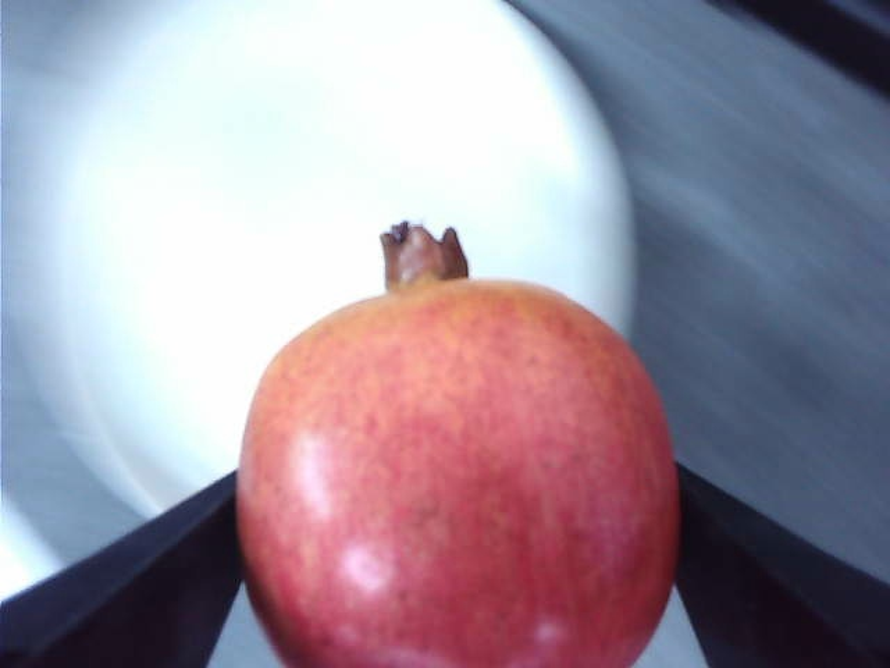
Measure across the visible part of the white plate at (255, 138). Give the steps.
Real size ~ 23.3 cm
Edges: (28, 305), (584, 90)
Apparent size = sqrt((584 - 28)**2 + (305 - 90)**2) = 596 px
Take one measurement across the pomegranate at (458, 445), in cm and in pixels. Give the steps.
Real size ~ 6.8 cm
Edges: (244, 445), (669, 445)
Apparent size = 669 - 244 = 425 px
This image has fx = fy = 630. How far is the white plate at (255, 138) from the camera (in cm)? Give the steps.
Distance = focal length * real size / apparent size = 630 * 23.3 / 596 = 24.6 cm
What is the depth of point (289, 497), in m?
0.09
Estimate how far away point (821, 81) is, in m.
0.19
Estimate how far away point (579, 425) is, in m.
0.09
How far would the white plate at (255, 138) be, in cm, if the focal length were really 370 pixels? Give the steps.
Distance = focal length * real size / apparent size = 370 * 23.3 / 596 = 14.5 cm
